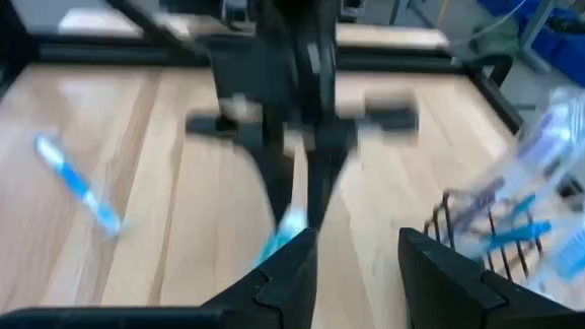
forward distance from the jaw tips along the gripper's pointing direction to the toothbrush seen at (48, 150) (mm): 262
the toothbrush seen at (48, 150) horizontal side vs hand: left
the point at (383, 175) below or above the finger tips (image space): above
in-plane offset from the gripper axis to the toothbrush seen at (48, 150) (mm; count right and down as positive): [-328, 38]
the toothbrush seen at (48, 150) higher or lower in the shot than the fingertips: higher
